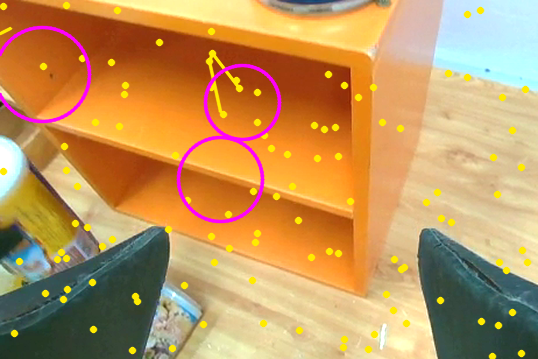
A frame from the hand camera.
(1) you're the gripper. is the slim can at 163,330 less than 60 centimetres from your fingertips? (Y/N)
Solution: Y.
